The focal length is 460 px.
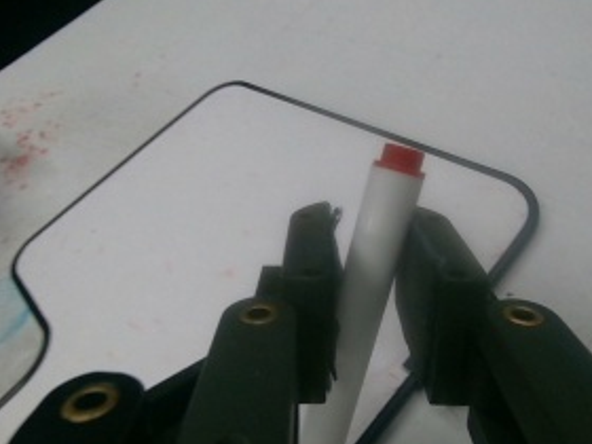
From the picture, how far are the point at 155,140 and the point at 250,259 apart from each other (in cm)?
12.1

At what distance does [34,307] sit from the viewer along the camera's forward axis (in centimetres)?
21.7

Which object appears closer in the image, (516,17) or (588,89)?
(588,89)

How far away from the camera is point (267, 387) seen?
0.06 metres

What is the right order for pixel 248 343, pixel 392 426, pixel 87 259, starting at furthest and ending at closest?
1. pixel 87 259
2. pixel 392 426
3. pixel 248 343

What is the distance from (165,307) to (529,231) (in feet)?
0.46

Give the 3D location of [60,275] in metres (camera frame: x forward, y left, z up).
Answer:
(0.223, 0.110, -0.026)

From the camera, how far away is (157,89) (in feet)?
1.04

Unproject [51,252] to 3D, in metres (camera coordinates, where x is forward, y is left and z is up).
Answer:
(0.237, 0.121, -0.015)

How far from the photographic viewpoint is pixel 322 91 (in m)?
0.25

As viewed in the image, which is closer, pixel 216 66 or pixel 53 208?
pixel 53 208

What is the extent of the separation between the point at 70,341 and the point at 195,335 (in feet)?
0.20

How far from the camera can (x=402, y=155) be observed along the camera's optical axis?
0.09 metres

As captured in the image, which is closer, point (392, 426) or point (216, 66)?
point (392, 426)

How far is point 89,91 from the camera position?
0.35 metres

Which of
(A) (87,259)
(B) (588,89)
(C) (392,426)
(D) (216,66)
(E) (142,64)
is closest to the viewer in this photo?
(C) (392,426)

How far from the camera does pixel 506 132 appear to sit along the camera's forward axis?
186 millimetres

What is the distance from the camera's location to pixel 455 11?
0.25 m

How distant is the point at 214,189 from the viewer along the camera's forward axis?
0.22m

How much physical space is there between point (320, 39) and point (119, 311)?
19.6 cm

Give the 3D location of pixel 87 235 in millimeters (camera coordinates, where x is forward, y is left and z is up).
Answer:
(236, 103, -7)

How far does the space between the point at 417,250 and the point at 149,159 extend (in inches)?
8.17

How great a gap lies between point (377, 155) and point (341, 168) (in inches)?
0.65
